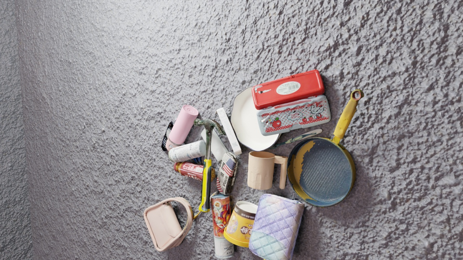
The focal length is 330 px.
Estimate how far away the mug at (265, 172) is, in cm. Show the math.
Endpoints: (247, 170), (286, 170)
Real size ~ 12.3 cm
Size in pixels = 286 - 247 = 39 px
Distance = focal length * real size / size in pixels = 330 * 12.3 / 39 = 104.1 cm
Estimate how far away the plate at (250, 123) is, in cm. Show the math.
Endpoints: (235, 96), (267, 149)
Real size ~ 19.3 cm
Size in pixels = sqrt((267 - 235)**2 + (149 - 96)**2) = 62 px
Distance = focal length * real size / size in pixels = 330 * 19.3 / 62 = 102.7 cm
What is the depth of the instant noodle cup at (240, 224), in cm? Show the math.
Endpoints: (246, 201), (235, 245)
Real size ~ 14.9 cm
Size in pixels = sqrt((246 - 235)**2 + (245 - 201)**2) = 45 px
Distance = focal length * real size / size in pixels = 330 * 14.9 / 45 = 109.3 cm
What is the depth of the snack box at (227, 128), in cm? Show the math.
Endpoints: (219, 108), (239, 154)
Real size ~ 17.0 cm
Size in pixels = sqrt((239 - 219)**2 + (154 - 108)**2) = 50 px
Distance = focal length * real size / size in pixels = 330 * 17.0 / 50 = 112.2 cm
